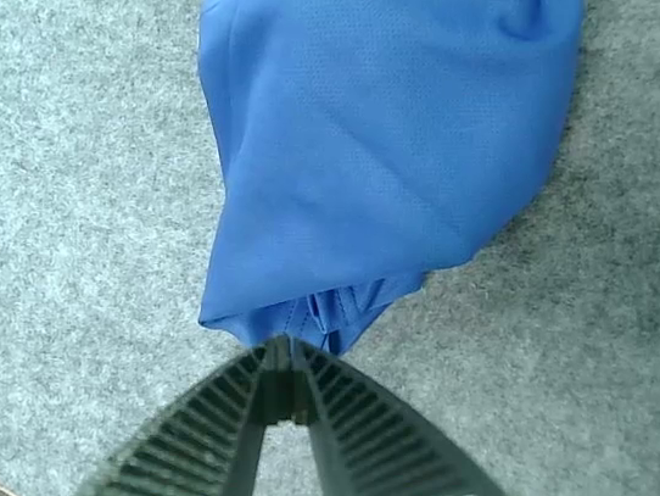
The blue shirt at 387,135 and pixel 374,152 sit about 0.7 cm from each other.
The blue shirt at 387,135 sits 18.3 cm from the camera.
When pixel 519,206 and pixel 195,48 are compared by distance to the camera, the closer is pixel 519,206.
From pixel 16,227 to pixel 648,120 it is 29.7 cm.
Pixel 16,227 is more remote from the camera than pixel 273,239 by 7.4 cm.
